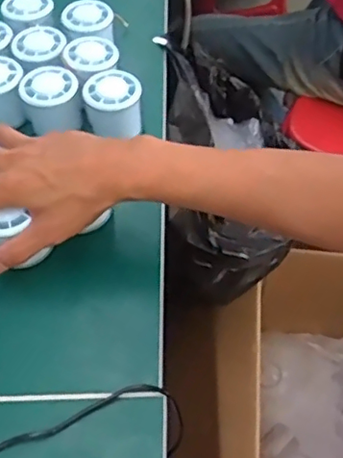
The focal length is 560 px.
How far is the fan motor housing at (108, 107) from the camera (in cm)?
57.9
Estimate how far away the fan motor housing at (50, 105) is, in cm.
57.5
